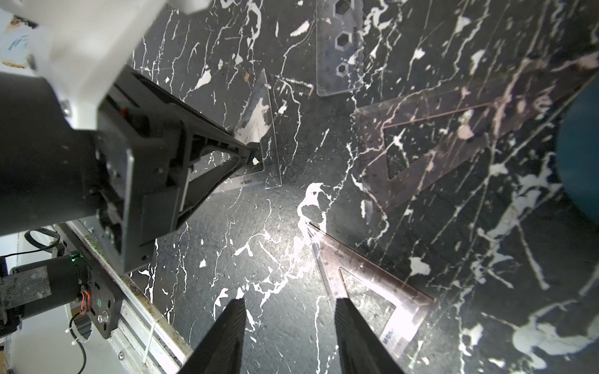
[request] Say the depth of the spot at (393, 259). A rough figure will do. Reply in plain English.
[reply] From the lens, the spot at (393, 259) is about 13 centimeters away.
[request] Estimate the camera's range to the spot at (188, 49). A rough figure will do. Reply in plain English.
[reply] The range from the camera to the spot at (188, 49) is 21 centimeters.
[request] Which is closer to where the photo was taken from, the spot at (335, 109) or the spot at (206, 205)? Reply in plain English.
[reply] From the camera's viewpoint, the closer of the spot at (335, 109) and the spot at (206, 205) is the spot at (335, 109).
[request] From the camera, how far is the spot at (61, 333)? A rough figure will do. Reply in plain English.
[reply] The distance between the lens and the spot at (61, 333) is 35 centimeters.
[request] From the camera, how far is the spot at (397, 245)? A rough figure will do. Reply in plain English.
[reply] From the lens, the spot at (397, 245) is about 13 centimeters away.
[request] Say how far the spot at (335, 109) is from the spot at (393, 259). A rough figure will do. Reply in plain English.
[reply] The spot at (335, 109) and the spot at (393, 259) are 10 centimeters apart.
